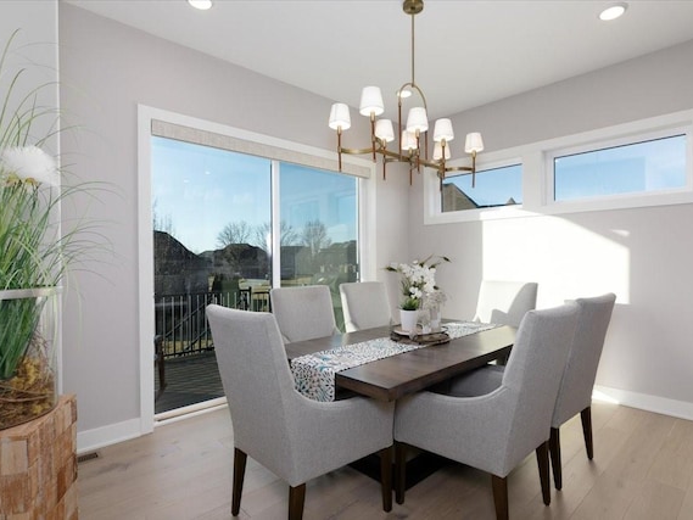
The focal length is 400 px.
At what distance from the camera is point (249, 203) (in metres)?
3.51

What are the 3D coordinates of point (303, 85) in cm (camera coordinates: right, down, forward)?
(-39, -160, 368)

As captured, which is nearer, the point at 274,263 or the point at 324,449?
the point at 324,449

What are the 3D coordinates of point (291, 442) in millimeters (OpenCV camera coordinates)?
(-208, 699, 1531)

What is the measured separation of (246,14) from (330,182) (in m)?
1.83

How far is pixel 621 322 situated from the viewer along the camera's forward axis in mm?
3197

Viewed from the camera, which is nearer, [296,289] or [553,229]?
[296,289]

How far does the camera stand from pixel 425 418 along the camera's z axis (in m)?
1.79

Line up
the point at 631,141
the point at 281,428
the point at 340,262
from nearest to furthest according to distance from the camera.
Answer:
the point at 281,428, the point at 631,141, the point at 340,262

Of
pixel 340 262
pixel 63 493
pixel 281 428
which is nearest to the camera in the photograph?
pixel 63 493

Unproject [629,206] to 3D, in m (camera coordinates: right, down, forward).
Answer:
(2.29, -0.43, 3.15)

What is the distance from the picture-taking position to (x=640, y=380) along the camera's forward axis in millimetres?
3110

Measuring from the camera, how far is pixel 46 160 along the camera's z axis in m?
1.13

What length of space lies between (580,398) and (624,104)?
2499 millimetres

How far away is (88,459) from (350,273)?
272cm

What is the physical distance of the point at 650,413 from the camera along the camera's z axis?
2.99 meters

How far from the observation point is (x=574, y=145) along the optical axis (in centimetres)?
351

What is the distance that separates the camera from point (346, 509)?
6.19ft

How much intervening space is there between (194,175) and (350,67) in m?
1.56

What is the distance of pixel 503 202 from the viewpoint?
13.3ft

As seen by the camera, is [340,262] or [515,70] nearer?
[515,70]

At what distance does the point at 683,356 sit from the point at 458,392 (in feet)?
6.34

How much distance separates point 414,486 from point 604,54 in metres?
3.41
